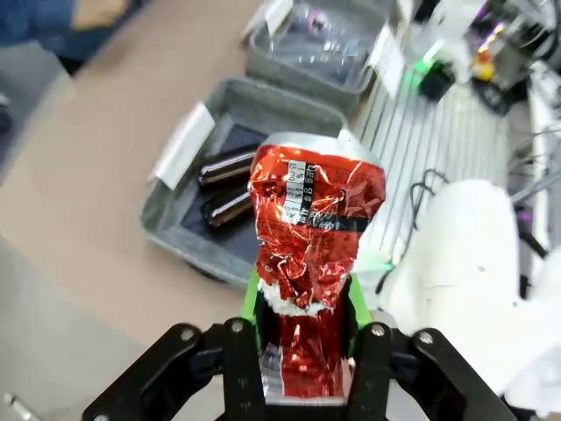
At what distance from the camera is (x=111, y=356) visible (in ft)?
1.380

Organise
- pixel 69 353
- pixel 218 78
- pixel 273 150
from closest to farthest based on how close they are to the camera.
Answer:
pixel 273 150
pixel 69 353
pixel 218 78

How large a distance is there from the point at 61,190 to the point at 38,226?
3.32 inches

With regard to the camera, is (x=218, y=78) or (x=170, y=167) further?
(x=218, y=78)

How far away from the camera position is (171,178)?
1.559 feet

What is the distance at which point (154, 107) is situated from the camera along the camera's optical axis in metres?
0.563

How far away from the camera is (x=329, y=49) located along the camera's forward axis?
25.85 inches

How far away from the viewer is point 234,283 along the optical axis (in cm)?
46.4

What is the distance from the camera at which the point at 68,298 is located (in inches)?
17.24

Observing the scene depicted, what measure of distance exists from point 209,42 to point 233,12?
0.449 ft

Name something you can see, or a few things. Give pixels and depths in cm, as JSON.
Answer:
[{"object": "red can", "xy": [308, 254], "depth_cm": 11.6}]

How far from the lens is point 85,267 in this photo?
1.506ft

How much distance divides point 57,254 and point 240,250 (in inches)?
13.29

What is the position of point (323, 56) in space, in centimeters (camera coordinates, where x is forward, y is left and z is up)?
(64.8, -8.4, 38.7)

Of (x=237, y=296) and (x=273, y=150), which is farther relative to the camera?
(x=237, y=296)

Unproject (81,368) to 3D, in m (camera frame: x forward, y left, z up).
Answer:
(0.406, 0.336, -0.233)

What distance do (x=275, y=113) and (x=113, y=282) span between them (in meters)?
0.392

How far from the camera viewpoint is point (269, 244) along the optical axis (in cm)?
11.9
